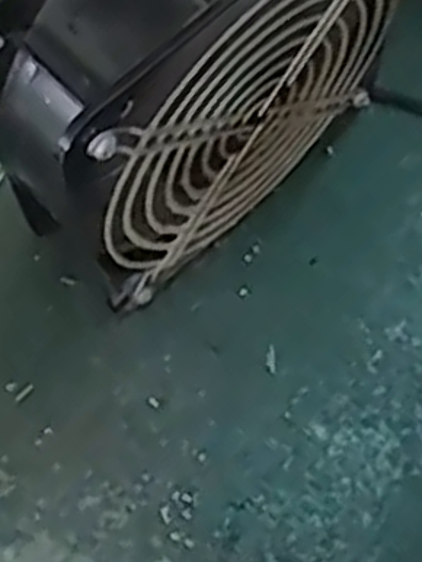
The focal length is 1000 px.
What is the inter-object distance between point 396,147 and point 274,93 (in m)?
0.103

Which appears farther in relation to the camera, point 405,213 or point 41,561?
point 405,213

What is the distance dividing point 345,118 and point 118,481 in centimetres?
17.0

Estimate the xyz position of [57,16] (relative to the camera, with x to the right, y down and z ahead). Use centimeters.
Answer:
(-4.4, -7.6, 28.2)

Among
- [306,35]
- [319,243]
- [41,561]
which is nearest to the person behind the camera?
[306,35]

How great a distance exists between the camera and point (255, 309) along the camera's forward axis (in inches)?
15.47

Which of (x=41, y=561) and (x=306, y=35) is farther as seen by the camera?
(x=41, y=561)

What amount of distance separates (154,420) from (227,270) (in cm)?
6.4

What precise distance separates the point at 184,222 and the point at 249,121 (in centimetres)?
4.4

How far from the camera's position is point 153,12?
27.6 centimetres

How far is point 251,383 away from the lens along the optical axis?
1.263ft

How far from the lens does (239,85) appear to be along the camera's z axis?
314 mm

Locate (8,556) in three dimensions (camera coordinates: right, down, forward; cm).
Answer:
(-7.2, 9.6, 36.5)

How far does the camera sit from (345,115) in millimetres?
414

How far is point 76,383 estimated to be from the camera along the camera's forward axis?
15.23 inches

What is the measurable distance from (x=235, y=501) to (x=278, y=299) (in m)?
0.076

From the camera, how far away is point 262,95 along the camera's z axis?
0.327 m

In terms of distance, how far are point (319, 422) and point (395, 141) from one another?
121 millimetres

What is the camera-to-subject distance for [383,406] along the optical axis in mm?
381

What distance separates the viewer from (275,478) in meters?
0.374

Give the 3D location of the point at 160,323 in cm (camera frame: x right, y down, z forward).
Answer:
(-2.0, 1.6, 39.2)

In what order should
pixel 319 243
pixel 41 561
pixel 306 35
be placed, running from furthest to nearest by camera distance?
pixel 319 243
pixel 41 561
pixel 306 35

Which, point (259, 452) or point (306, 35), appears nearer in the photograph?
point (306, 35)
